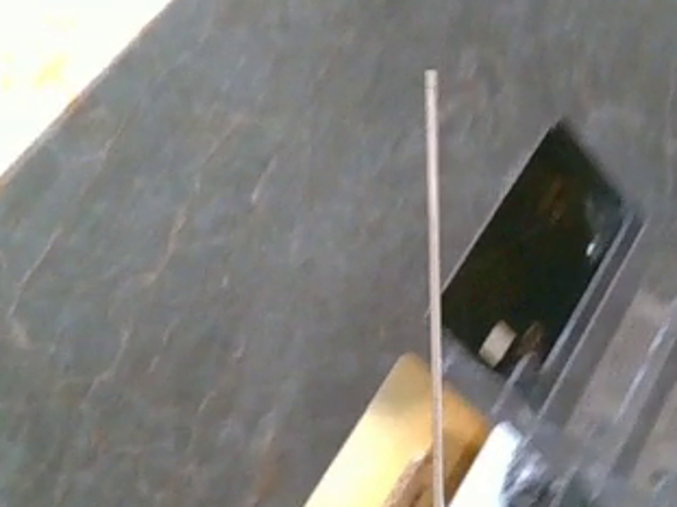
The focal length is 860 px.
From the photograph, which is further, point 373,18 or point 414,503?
point 373,18

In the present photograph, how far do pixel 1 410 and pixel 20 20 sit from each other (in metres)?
0.224

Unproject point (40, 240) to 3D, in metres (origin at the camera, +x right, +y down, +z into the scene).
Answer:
(-0.161, -0.006, 0.493)

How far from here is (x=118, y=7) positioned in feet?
1.852

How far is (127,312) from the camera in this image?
445 mm

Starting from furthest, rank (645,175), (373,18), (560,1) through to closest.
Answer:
(373,18)
(560,1)
(645,175)

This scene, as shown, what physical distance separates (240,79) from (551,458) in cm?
33.4

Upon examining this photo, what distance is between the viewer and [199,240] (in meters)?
0.461

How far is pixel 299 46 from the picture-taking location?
1.740ft

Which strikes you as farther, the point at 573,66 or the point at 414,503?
the point at 573,66

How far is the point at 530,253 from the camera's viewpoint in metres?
0.282

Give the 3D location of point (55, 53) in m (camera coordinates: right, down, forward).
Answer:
(-0.165, -0.117, 0.540)

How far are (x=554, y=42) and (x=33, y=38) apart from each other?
297 millimetres

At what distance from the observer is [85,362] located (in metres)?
0.434

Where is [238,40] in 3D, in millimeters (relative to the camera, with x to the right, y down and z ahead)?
(-59, -130, 549)

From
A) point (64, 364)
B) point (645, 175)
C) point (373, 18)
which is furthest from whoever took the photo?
point (373, 18)

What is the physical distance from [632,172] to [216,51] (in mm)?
270

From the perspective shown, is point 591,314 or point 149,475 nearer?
point 591,314

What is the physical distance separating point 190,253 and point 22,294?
3.65 inches

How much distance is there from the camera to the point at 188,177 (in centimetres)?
49.0

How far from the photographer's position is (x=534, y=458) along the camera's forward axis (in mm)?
263

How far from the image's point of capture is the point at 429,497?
0.251 meters

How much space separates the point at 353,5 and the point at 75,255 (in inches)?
8.77
